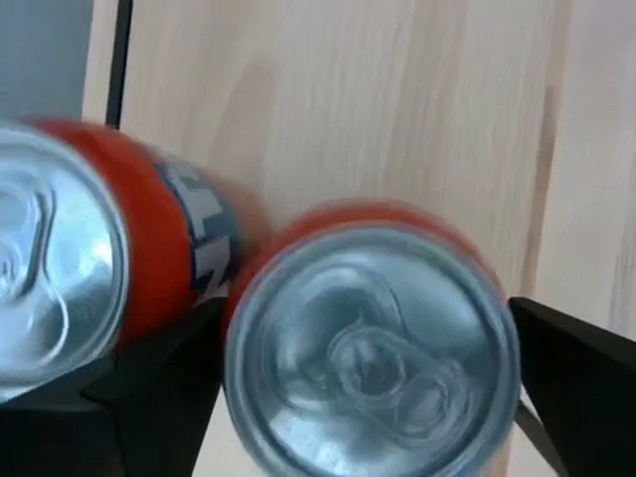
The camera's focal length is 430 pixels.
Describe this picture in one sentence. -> Two red drink cans with silver tops are seen from above on a pale wooden surface, with a black gripper's jaws around one of them.
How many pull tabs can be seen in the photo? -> Two pull tabs
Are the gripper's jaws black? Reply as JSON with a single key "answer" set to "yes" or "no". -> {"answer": "yes"}
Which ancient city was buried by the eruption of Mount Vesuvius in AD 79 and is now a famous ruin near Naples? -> Pompeii
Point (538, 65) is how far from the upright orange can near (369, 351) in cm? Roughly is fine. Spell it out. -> Eighteen centimetres.
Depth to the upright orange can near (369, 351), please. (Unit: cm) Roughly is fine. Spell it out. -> Eight centimetres.
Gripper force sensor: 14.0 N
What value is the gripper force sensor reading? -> 14.0 N
